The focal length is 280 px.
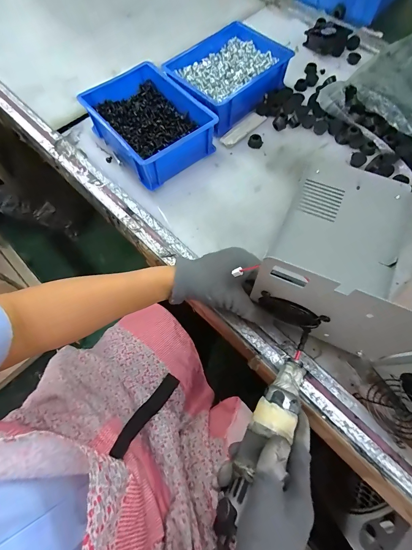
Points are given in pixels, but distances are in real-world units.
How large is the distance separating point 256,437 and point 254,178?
14.59 inches

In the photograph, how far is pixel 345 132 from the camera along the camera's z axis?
18.72 inches

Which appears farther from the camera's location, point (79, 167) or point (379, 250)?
point (79, 167)

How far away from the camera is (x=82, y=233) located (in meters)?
1.307

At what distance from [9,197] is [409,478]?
4.715 ft

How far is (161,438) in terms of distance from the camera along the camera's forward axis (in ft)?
1.278

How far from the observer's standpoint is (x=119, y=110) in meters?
0.489

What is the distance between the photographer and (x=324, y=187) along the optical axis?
0.426 meters

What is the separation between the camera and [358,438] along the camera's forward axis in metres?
0.316

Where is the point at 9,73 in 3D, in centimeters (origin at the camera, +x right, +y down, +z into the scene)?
(-39.7, -40.6, 57.2)

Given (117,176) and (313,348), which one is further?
(117,176)

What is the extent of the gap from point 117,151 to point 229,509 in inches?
20.44

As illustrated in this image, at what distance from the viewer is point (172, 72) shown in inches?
18.97

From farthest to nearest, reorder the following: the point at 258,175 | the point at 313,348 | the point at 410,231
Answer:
1. the point at 258,175
2. the point at 410,231
3. the point at 313,348

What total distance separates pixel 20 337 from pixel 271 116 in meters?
0.522

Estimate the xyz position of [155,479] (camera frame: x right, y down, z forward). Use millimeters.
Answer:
(-70, 285, 396)

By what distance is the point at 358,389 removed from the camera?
337 mm

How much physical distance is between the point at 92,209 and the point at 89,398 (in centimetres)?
101.2

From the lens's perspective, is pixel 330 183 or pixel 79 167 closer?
pixel 330 183

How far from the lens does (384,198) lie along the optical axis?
0.409 m

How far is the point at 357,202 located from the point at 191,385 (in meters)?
0.404

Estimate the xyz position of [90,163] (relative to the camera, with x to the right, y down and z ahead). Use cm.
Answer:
(-19.8, -19.2, 48.7)

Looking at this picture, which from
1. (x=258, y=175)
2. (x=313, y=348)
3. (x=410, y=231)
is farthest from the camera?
(x=258, y=175)
